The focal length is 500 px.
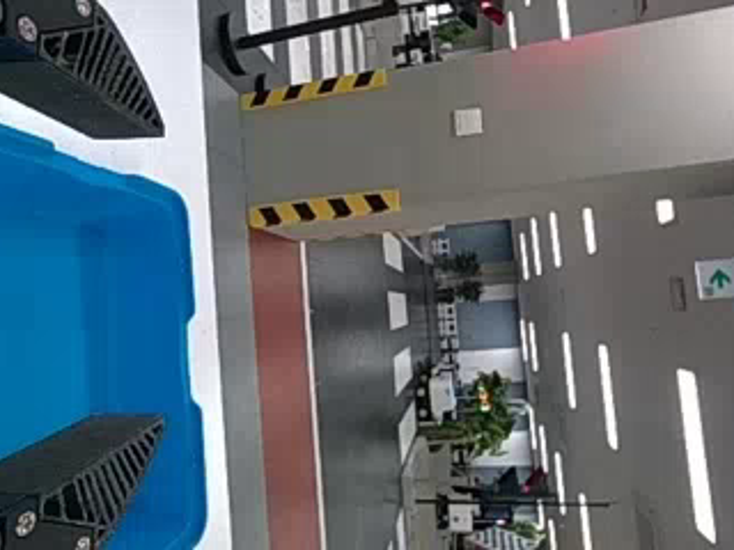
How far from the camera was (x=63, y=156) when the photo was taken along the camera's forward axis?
33.1 centimetres

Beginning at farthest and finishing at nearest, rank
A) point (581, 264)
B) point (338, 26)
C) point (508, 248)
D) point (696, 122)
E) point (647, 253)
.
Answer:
point (508, 248), point (581, 264), point (647, 253), point (338, 26), point (696, 122)

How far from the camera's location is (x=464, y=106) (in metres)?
2.412

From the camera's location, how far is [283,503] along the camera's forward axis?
2758 millimetres

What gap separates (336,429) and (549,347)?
683.9 centimetres

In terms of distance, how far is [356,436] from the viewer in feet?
14.853

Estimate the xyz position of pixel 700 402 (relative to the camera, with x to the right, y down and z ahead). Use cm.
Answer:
(249.3, 95.4, 381.9)

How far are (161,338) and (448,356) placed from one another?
38.902 ft

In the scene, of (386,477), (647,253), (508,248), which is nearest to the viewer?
(647,253)

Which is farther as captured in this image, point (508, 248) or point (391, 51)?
point (508, 248)

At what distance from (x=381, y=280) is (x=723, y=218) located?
4064 millimetres

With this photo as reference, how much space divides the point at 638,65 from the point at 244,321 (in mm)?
2175

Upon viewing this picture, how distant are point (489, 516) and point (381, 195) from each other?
841.5 cm

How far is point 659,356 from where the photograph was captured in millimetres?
4524

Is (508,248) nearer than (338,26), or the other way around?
(338,26)

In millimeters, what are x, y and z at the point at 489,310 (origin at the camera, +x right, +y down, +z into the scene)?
(2869, 834, 11865)

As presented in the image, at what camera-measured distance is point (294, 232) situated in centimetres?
300.5

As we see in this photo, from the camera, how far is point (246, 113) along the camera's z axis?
2.639m

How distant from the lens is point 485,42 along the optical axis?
26.537ft

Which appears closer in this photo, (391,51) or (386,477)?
(386,477)

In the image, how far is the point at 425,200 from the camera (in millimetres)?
2440

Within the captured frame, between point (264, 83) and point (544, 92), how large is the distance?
1644 millimetres

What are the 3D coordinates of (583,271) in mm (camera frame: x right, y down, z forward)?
(2926, -48, 6864)
